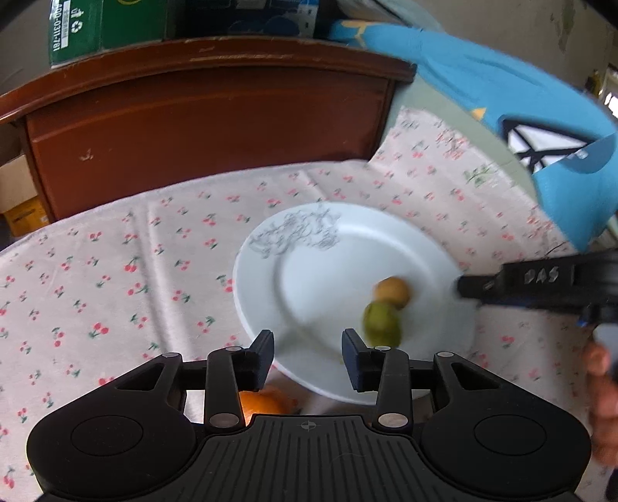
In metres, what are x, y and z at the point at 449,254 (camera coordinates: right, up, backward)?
(0.155, 0.014, -0.292)

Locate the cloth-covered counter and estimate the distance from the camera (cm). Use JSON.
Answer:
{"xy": [116, 270], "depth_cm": 20.8}

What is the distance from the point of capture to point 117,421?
0.052 metres

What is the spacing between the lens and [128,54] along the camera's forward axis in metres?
0.153

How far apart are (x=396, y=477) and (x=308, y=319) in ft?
0.537

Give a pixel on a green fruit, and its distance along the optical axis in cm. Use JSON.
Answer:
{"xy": [381, 323], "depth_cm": 19.1}

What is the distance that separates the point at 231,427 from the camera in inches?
2.27

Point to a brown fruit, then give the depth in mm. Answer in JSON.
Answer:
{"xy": [393, 292], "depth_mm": 214}

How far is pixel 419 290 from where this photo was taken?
0.778 feet

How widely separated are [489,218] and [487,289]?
0.184m

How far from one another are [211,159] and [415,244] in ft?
0.771

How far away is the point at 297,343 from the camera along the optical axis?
0.608 feet

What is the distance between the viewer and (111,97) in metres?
0.180

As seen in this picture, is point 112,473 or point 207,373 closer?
point 112,473

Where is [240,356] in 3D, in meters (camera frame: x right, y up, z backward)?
(-0.026, -0.034, -0.102)

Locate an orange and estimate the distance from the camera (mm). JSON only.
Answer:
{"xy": [265, 402], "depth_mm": 139}

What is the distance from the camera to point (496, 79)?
21.5 cm

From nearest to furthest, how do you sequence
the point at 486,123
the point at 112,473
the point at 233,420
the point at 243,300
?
the point at 112,473 < the point at 233,420 < the point at 243,300 < the point at 486,123

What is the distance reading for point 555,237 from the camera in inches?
8.42

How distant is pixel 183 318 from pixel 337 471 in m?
0.176

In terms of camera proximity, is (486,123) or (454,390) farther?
(486,123)

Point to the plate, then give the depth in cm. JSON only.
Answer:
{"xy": [348, 247], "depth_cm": 26.4}
